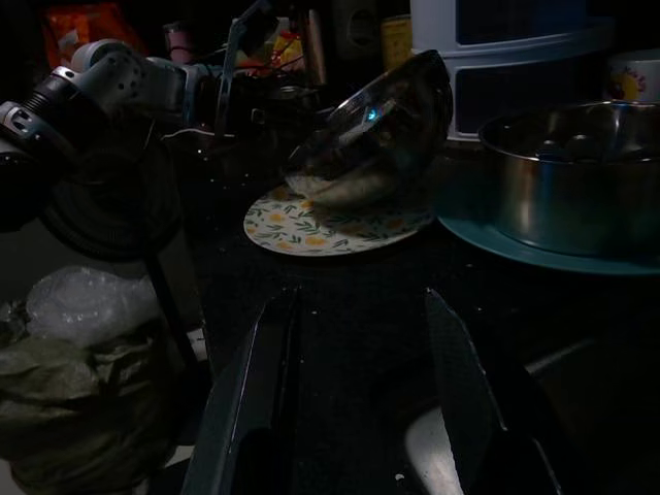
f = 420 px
Of the point at (420, 146) and the point at (333, 473), the one nearer the lens is the point at (333, 473).
Of the point at (152, 69) and the point at (503, 209), the one in front from the camera's view is the point at (503, 209).
The estimated distance from the point at (552, 245) to the point at (420, 146) is 12.3 cm.
From where the picture was taken, the point at (129, 94) is about 36.8 cm away.
